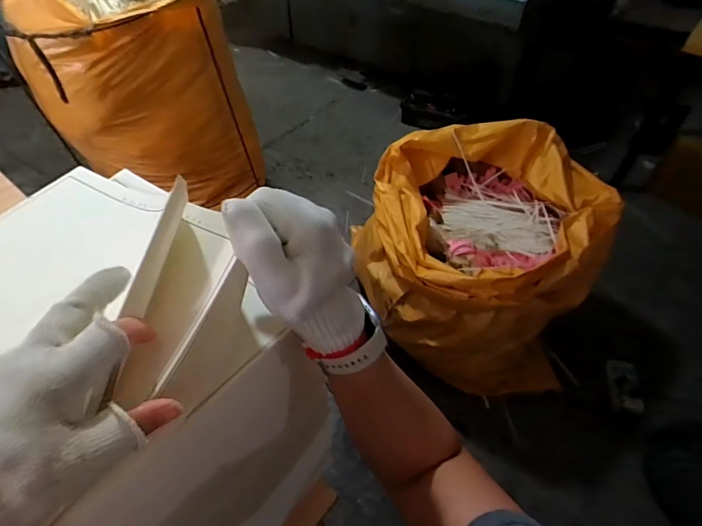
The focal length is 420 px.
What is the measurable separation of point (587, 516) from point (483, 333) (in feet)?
1.910

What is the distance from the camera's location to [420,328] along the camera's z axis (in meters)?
1.299

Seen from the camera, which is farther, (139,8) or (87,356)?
(139,8)

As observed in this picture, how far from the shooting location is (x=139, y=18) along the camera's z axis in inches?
50.93

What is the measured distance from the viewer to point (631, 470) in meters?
1.149

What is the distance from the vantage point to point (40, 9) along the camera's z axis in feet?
4.130

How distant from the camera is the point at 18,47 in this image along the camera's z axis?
4.498 feet

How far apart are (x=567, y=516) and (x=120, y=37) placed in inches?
76.97

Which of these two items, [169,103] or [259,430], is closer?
[259,430]

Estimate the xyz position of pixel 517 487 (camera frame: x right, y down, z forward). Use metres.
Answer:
(0.519, 0.699, 1.321)

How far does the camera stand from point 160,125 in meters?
1.573

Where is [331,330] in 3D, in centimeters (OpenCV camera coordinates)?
(-1.3, 4.7, 29.2)

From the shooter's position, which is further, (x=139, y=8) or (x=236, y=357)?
(x=139, y=8)

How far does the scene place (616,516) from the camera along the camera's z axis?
1129 millimetres

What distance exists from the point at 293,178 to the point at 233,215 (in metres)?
1.949

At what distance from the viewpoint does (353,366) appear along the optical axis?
1.028ft

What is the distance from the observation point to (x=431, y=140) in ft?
4.142

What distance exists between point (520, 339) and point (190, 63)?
4.591ft

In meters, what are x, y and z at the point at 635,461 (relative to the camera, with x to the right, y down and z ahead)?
(0.774, 0.540, 1.155)

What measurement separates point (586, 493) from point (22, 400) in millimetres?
1389

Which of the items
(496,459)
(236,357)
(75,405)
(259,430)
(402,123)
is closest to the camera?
(75,405)

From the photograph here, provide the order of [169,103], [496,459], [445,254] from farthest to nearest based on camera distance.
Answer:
[169,103] → [496,459] → [445,254]

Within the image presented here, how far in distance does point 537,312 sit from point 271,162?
1702 mm
